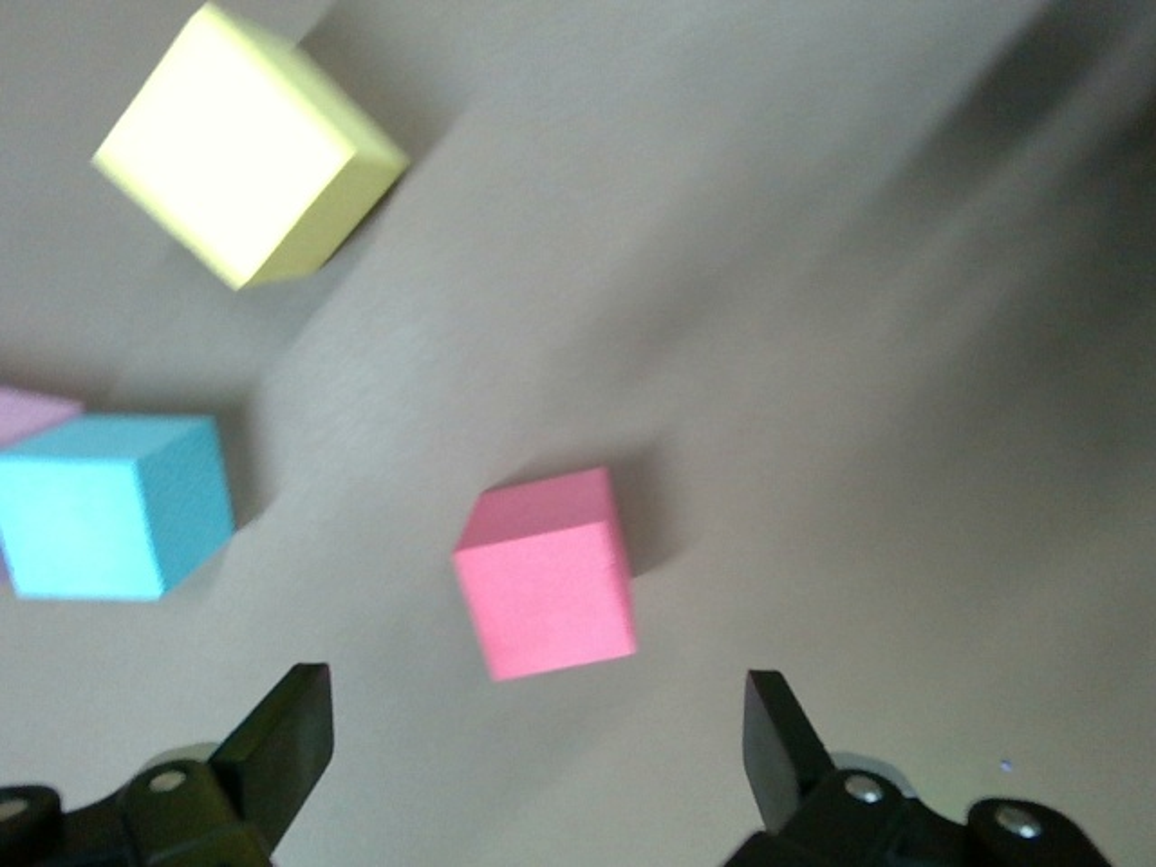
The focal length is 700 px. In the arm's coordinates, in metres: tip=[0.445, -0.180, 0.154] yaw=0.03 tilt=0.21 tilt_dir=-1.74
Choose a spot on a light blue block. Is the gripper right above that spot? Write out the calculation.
Light blue block: at (114, 501)
Spot straight below the gripper: (568, 517)
Gap right in the picture ~ -0.175 m
Gap up in the picture ~ 0.010 m
Picture right, in the arm's axes = (cos(yaw), sin(yaw)) = (cos(0.03), sin(0.03)) = (1.000, 0.030)
Picture up, in the arm's axes = (-sin(yaw), cos(yaw)) = (-0.030, 1.000)
Move = gap right * picture right + gap up * picture up = -0.175 * (1.000, 0.030) + 0.010 * (-0.030, 1.000) = (-0.175, 0.005) m
Goal = tip + move = (0.445, -0.180) + (-0.175, 0.005) = (0.270, -0.175) m
Length of the move = sqrt((-0.175)**2 + 0.005**2) = 0.175 m
Lined up (within 0.02 m)? 0.175 >= 0.02, so no
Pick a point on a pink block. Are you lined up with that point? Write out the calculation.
Pink block: at (539, 555)
Spot straight below the gripper: (568, 517)
Gap right in the picture ~ -0.011 m
Gap up in the picture ~ -0.013 m
Picture right, in the arm's axes = (cos(yaw), sin(yaw)) = (cos(0.03), sin(0.03)) = (1.000, 0.030)
Picture up, in the arm's axes = (-sin(yaw), cos(yaw)) = (-0.030, 1.000)
Move = gap right * picture right + gap up * picture up = -0.011 * (1.000, 0.030) + (-0.013) * (-0.030, 1.000) = (-0.011, -0.013) m
Goal = tip + move = (0.445, -0.180) + (-0.011, -0.013) = (0.434, -0.193) m
Length of the move = sqrt((-0.011)**2 + (-0.013)**2) = 0.017 m
Lined up (within 0.02 m)? 0.017 < 0.02, so yes
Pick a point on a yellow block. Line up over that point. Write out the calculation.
Yellow block: at (239, 145)
Spot straight below the gripper: (568, 517)
Gap right in the picture ~ -0.100 m
Gap up in the picture ~ 0.135 m
Picture right, in the arm's axes = (cos(yaw), sin(yaw)) = (cos(0.03), sin(0.03)) = (1.000, 0.030)
Picture up, in the arm's axes = (-sin(yaw), cos(yaw)) = (-0.030, 1.000)
Move = gap right * picture right + gap up * picture up = -0.100 * (1.000, 0.030) + 0.135 * (-0.030, 1.000) = (-0.104, 0.132) m
Goal = tip + move = (0.445, -0.180) + (-0.104, 0.132) = (0.341, -0.048) m
Length of the move = sqrt((-0.104)**2 + 0.132**2) = 0.168 m
Lined up to begin with (within 0.02 m)? 0.168 >= 0.02, so no
